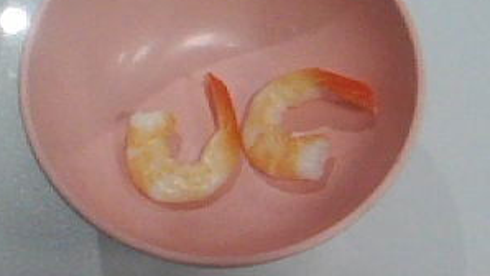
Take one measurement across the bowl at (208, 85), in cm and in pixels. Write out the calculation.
Real span ≈ 13.6 cm
Opposite edges: (20, 85), (421, 85)
Apparent span = 421 - 20 = 401 px
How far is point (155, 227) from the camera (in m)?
0.30
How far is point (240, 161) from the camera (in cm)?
31.5
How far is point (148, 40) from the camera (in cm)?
32.7
